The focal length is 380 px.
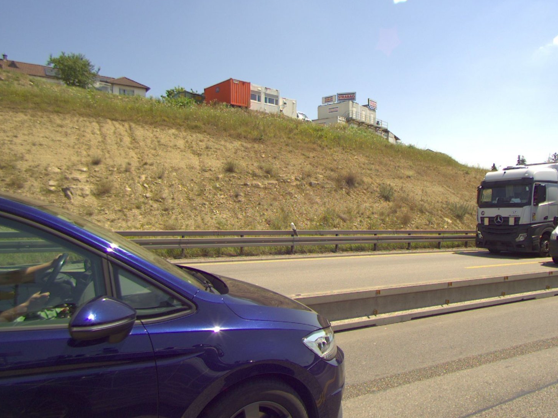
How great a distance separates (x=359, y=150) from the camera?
1198 inches

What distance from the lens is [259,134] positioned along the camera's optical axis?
26.5 m

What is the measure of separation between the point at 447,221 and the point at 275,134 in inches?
525

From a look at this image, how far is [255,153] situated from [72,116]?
10.4 metres

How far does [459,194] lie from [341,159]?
10.1 m

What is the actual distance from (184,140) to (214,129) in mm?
2872

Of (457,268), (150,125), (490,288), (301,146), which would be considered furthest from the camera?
(301,146)

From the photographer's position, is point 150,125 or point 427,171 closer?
point 150,125

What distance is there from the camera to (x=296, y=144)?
89.6ft

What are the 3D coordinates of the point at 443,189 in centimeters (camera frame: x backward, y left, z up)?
(-2881, -1293, 146)

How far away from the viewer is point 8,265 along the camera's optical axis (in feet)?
8.80

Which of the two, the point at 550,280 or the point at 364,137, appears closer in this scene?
the point at 550,280

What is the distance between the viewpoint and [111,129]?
2154 cm

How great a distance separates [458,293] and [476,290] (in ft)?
1.57

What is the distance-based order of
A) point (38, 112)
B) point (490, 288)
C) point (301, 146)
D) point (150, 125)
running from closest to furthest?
point (490, 288)
point (38, 112)
point (150, 125)
point (301, 146)

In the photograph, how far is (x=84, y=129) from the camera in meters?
20.7

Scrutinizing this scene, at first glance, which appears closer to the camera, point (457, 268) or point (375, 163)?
point (457, 268)

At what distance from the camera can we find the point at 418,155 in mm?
33675

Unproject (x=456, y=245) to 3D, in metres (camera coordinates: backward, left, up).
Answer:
(-17.61, -8.60, -1.70)

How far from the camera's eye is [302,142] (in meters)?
27.8

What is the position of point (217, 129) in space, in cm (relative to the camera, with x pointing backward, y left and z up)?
(-2542, 403, 503)

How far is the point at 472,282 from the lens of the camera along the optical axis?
6.14 metres

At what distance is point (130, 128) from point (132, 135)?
40.6 inches
